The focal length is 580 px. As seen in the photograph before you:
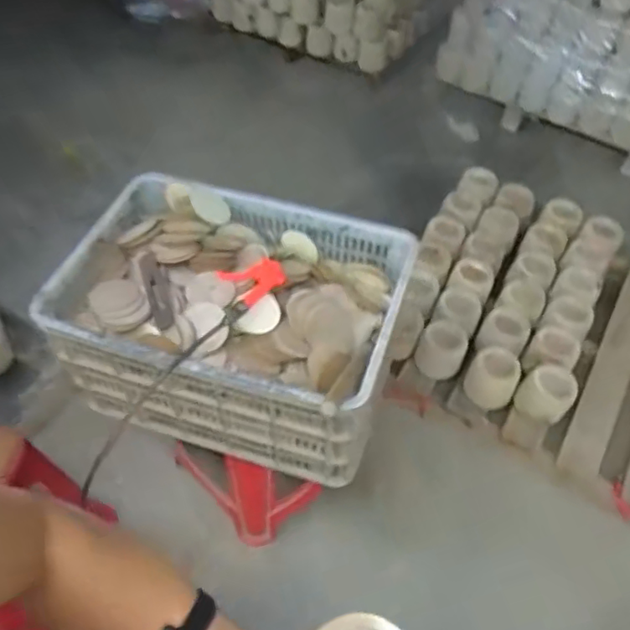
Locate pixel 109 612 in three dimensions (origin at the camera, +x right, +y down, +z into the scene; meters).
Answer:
(-0.159, 0.231, 0.439)

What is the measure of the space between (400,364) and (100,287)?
2.812ft

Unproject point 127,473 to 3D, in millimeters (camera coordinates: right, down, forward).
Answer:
(-479, 410, 1476)

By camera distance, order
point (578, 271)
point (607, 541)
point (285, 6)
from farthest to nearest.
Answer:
point (285, 6), point (578, 271), point (607, 541)

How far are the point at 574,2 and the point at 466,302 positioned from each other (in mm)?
1347

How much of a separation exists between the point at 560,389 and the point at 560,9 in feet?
5.035

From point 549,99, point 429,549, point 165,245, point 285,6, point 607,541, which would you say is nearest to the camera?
point 165,245

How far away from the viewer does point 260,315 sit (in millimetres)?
1005

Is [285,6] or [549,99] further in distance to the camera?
[285,6]

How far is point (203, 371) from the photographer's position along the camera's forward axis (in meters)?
0.909

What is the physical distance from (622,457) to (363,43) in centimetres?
204.8

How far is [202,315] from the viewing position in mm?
992

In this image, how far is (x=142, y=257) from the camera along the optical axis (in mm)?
1069

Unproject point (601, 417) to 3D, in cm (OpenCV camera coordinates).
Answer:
(75.8, 27.6, 153.0)

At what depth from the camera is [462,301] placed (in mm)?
1628

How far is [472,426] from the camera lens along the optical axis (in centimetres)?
155.4

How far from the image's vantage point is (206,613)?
0.468 meters

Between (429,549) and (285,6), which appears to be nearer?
(429,549)

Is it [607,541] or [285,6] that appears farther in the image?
[285,6]

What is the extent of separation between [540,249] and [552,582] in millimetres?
945

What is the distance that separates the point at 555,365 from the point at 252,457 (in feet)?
2.773

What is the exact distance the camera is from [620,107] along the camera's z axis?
2167mm

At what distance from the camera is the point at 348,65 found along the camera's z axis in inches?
106.80
